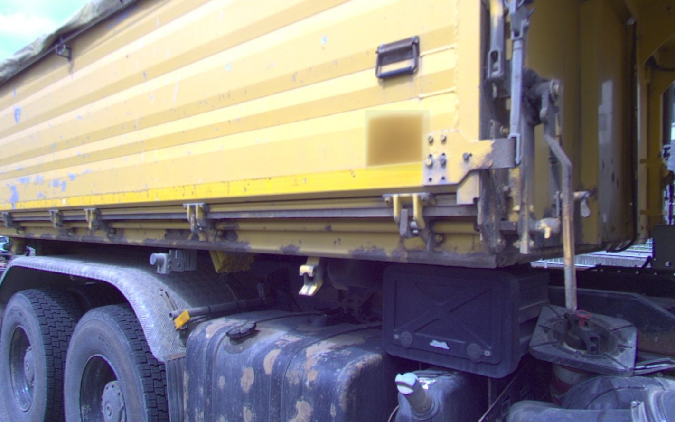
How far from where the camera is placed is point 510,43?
1.05m

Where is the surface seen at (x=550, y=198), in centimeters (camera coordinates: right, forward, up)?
(48, 108, 3)

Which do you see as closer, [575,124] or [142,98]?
[575,124]

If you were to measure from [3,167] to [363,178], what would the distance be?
296 cm

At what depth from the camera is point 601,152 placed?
3.88 ft

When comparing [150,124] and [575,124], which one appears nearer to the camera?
[575,124]

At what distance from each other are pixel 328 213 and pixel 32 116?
2466 millimetres

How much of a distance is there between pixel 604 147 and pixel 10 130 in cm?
357

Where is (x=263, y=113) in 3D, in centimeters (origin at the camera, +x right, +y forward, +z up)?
(-29, 187, 37)

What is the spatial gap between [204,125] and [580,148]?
4.55 ft

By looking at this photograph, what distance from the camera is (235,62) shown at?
60.9 inches

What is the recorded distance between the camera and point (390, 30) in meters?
1.30

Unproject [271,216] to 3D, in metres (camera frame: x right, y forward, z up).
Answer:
(-0.22, 1.56, -0.02)

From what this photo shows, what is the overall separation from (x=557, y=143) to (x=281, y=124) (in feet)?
3.31

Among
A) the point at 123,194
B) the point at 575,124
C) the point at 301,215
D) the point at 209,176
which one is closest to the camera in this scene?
the point at 575,124

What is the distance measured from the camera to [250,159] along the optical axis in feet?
6.18

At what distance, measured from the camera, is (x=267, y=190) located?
1.53m

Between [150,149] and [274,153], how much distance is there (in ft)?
1.49

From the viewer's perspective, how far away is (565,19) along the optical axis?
1.28 metres

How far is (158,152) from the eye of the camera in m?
1.70

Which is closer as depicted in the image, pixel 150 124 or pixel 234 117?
pixel 150 124

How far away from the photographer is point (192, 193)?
2037 mm

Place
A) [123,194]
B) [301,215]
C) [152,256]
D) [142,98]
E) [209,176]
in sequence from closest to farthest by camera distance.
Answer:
[301,215] < [142,98] < [209,176] < [123,194] < [152,256]
